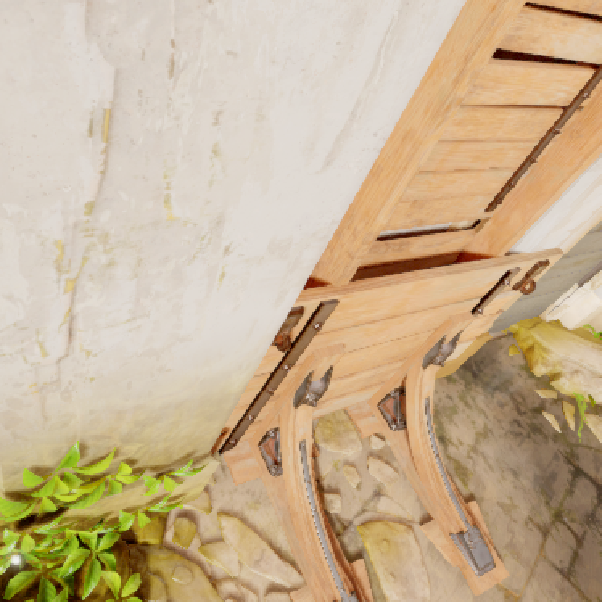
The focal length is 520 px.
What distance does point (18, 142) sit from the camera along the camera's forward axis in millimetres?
828

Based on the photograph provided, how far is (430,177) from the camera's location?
2.37 m

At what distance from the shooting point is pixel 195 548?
298 cm

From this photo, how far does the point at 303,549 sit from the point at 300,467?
1.57 ft

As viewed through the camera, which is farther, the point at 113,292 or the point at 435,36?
the point at 113,292

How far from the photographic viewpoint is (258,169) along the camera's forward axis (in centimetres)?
116

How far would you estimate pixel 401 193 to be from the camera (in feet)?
6.58

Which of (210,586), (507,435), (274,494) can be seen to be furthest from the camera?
(507,435)

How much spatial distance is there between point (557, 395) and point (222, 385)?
3.91 metres

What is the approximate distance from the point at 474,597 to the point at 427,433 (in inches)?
39.1

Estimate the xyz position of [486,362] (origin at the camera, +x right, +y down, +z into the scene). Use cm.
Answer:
(165, 54, 486)

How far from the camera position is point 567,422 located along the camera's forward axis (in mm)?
4749

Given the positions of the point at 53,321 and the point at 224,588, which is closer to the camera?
the point at 53,321

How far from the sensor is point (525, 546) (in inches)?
151

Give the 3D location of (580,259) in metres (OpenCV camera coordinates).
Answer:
(2.28, -0.36, 4.45)

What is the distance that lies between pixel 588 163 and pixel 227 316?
199 cm

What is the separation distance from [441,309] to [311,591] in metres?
1.78

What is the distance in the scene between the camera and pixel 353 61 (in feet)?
3.40

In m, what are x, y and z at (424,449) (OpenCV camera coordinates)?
(0.83, 1.01, 3.72)

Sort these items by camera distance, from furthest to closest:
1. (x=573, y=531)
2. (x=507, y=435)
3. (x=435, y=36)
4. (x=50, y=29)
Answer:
(x=507, y=435) → (x=573, y=531) → (x=435, y=36) → (x=50, y=29)

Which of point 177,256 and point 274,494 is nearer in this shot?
point 177,256

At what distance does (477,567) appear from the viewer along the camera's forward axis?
3.49 m

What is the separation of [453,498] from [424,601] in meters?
0.66
